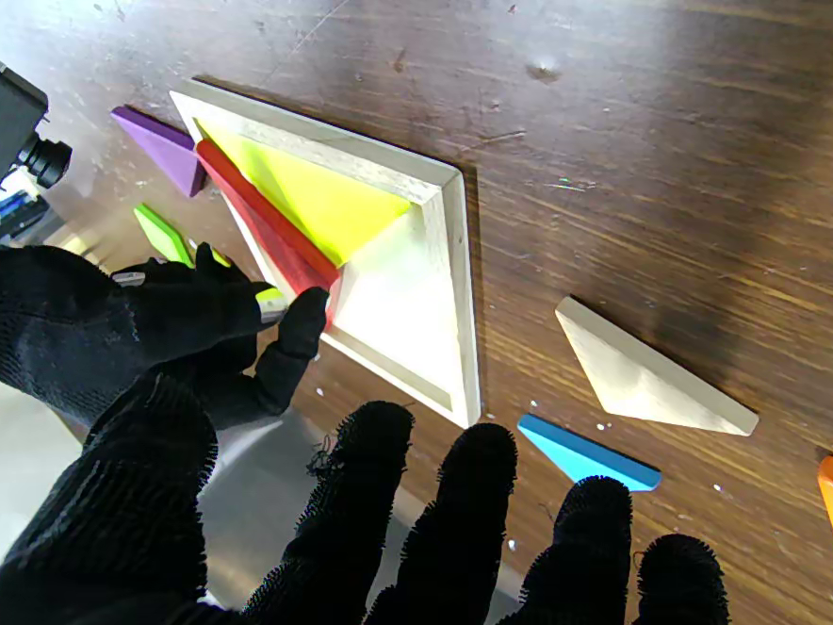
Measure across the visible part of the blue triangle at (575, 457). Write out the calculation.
Actual span ≈ 6.7 cm
Edges: (521, 433), (651, 491)
Span in pixels = √((651 − 521)² + (491 − 433)²) = 142 px
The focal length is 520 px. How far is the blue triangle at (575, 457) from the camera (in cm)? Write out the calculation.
Distance from the camera = focal length × actual span / span in pixels = 520 × 6.7 / 142 = 24.5 cm
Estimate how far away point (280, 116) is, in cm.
20.6
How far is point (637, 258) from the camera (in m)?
0.15
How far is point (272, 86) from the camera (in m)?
0.21
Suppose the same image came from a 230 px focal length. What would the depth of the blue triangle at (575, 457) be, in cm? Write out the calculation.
Distance from the camera = focal length × actual span / span in pixels = 230 × 6.7 / 142 = 10.9 cm
